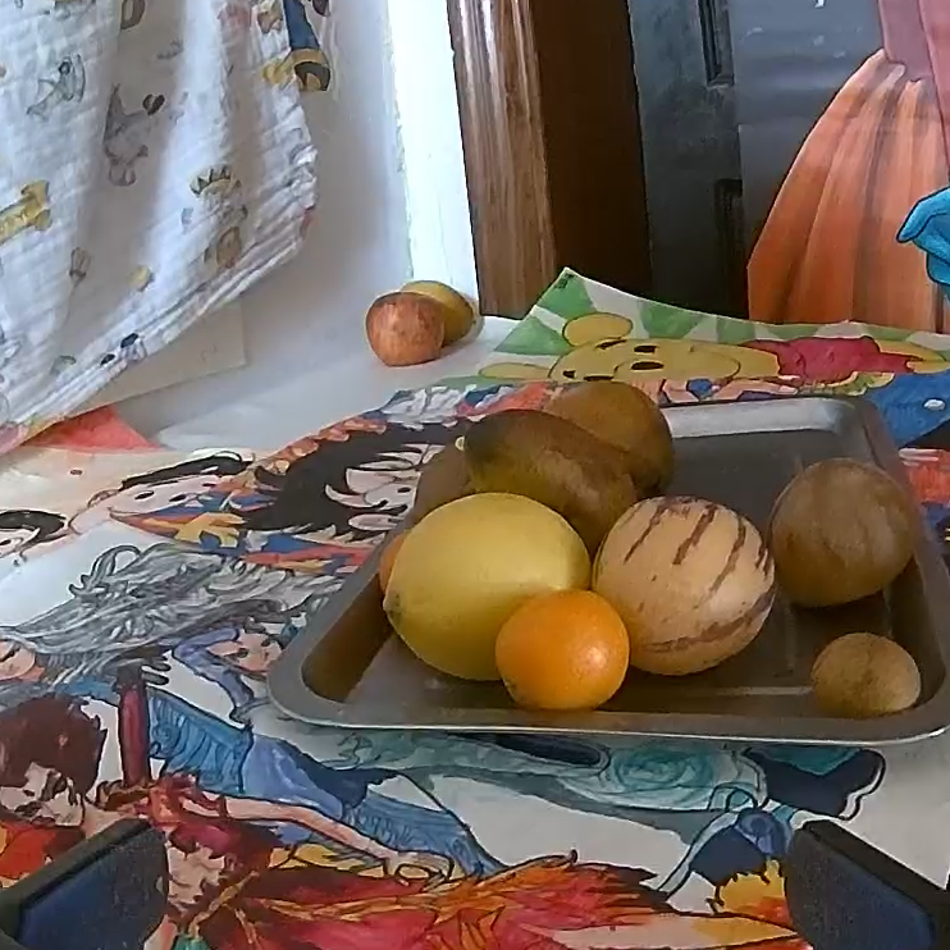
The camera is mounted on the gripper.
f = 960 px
**Would the test x < width / 2 evaluate to true for the striped pale melon-like fruit located at (689, 574)?**
No.

**If the small orange located at (561, 654) and the small brown fruit located at (866, 677) got mixed up and traded places, where would the small brown fruit located at (866, 677) sit relative to the small orange located at (561, 654) afterward, right or left?**
Left.

**If I exchange the positions of the striped pale melon-like fruit located at (689, 574) and the small brown fruit located at (866, 677), which way does the small brown fruit located at (866, 677) travel in this photo, right or left?**
Left.

